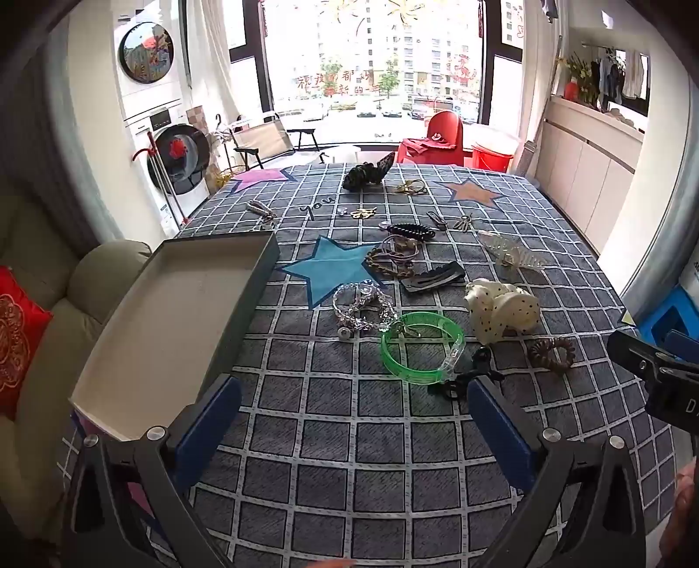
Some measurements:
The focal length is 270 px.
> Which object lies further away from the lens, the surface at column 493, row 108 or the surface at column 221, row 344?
That's the surface at column 493, row 108.
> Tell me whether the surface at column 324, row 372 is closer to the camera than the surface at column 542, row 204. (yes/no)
yes
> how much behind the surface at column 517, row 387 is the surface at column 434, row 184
293 millimeters, approximately.
